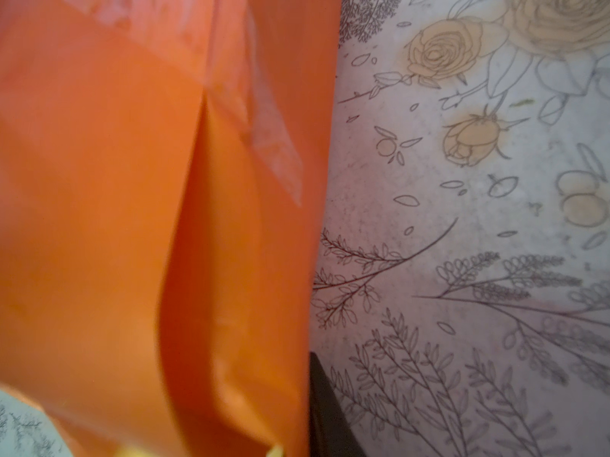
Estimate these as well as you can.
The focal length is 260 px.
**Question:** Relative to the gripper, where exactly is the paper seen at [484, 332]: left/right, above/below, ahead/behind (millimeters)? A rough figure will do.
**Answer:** right by 66 millimetres, then up by 19 millimetres, then back by 0 millimetres

